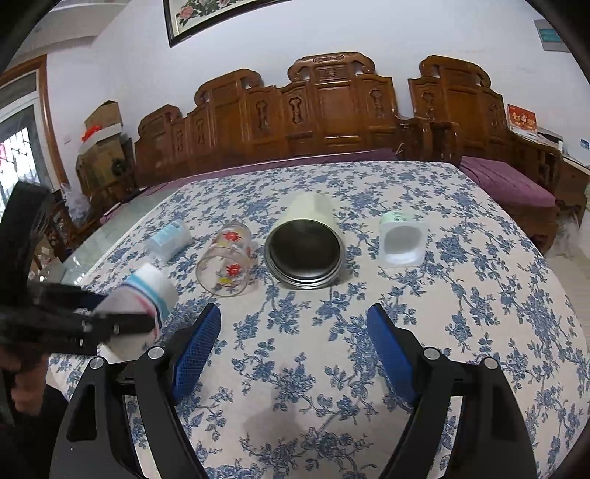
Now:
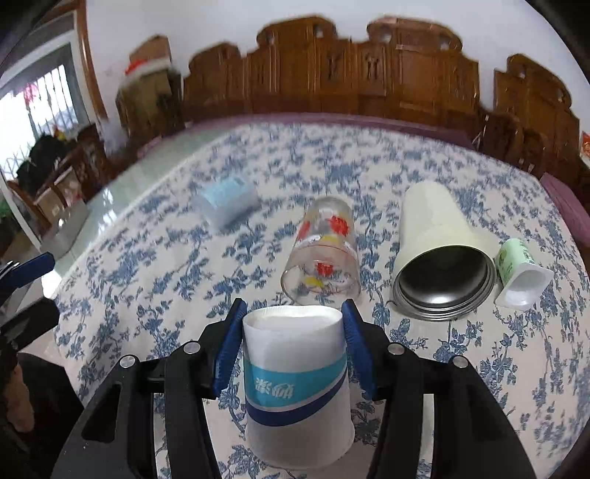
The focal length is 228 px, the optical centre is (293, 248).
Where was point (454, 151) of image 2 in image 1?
[362, 165]
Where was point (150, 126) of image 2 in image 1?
[109, 193]
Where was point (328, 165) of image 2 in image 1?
[246, 204]
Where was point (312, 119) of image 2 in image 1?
[249, 168]
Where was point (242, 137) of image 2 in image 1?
[184, 194]
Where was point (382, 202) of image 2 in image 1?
hidden
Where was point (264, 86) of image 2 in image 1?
[205, 144]
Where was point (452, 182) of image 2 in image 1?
[351, 190]
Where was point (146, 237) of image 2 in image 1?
[115, 278]
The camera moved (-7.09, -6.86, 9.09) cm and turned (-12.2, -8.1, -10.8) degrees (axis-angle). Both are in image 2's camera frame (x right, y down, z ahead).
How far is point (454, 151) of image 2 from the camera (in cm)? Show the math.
Same point in image 1: (362, 165)
Lens distortion: too large to triangulate
Depth: about 42.7 cm
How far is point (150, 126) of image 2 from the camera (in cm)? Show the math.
Same point in image 1: (109, 193)
Lens distortion: too large to triangulate
Depth: about 132.9 cm
